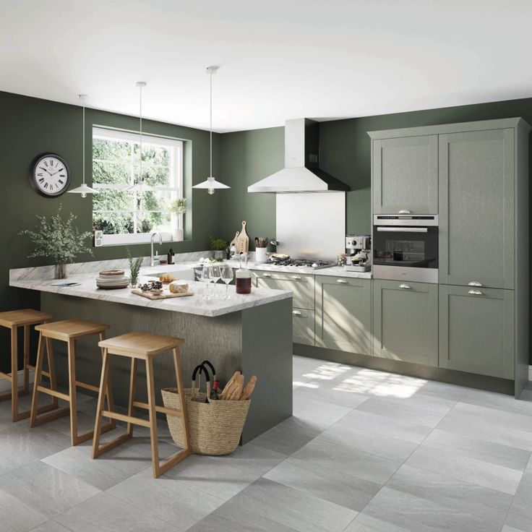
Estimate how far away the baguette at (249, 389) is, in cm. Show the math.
Endpoints: (254, 375), (243, 400)
Actual size ≈ 16.7 cm
Size in the image = √((254 − 243)² + (400 − 375)²) = 27 px
Focal length ≈ 510 px
Distance from the camera = focal length × actual size / size in the image = 510 × 16.7 / 27 = 315.4 cm
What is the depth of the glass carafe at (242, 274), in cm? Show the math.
Endpoints: (243, 253), (243, 294)
Actual size ≈ 28.2 cm
Size in the image = 294 − 253 = 41 px
Distance from the camera = focal length × actual size / size in the image = 510 × 28.2 / 41 = 350.8 cm
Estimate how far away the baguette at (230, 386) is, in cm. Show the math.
Endpoints: (239, 371), (222, 400)
Actual size ≈ 20.5 cm
Size in the image = √((239 − 222)² + (400 − 371)²) = 34 px
Distance from the camera = focal length × actual size / size in the image = 510 × 20.5 / 34 = 307.5 cm
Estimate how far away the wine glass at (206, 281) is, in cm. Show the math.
Endpoints: (205, 264), (209, 298)
Actual size ≈ 23.6 cm
Size in the image = √((209 − 205)² + (298 − 264)²) = 34 px
Distance from the camera = focal length × actual size / size in the image = 510 × 23.6 / 34 = 354.0 cm
